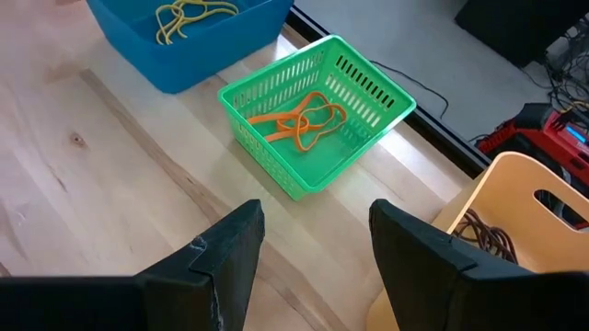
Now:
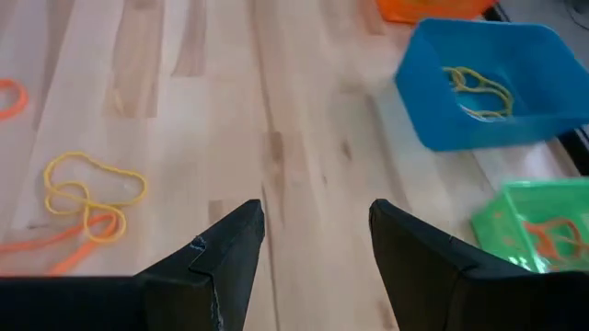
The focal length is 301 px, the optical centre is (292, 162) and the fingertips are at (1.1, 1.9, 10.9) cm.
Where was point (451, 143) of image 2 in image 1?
[188, 77]
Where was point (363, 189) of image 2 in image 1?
[118, 174]
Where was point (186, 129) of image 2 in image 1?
out of view
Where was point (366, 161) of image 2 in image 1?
[108, 141]
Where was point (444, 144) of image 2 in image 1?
[183, 82]
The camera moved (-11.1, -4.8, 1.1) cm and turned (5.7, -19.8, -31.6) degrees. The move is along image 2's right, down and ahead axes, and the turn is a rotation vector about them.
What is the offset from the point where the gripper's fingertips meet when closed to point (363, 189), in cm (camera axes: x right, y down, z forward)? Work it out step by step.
In image 1: (118, 174)
Lens distortion: small
With the camera's turn undone = (118, 174) rotated by (-5.7, 19.8, 31.6) degrees = (243, 144)
Shift in x = 243 - 363 = -120 px
Pixels from centre = 243 - 292 = -49 px
Depth = (focal length · move right - pixels from centre · move ahead) / shift = (301 · (-11.1) - (-49) · 1.1) / (-120) = (-3341.1 - (-53.9)) / (-120) = -3287.2 / (-120) = 27.4 cm
Right of the camera = (x - centre x) · depth / focal length = (363 - 292) · 27.4 / 301 = 6.5 cm
Down from the camera = (y - centre y) · depth / focal length = (189 - 162) · 27.4 / 301 = 2.5 cm
From the fingertips = (right, down, depth) - fingertips = (6.5, 2.5, 27.4) - (1.1, 1.9, 10.9) = (5.4, 0.6, 16.5) cm
Would closing now pinch that exact spot? no
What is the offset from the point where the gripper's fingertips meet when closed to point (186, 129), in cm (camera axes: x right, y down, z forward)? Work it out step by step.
In image 1: out of view, so can't triangulate
Estimated depth ≈ 26.2 cm
Right of the camera = (x - centre x) · depth / focal length = (186 - 292) · 26.2 / 301 = -9.2 cm
Down from the camera = (y - centre y) · depth / focal length = (129 - 162) · 26.2 / 301 = -2.9 cm
From the fingertips = (right, down, depth) - fingertips = (-9.2, -2.9, 26.2) - (1.1, 1.9, 10.9) = (-10.3, -4.8, 15.3) cm
Would closing now pinch that exact spot? no
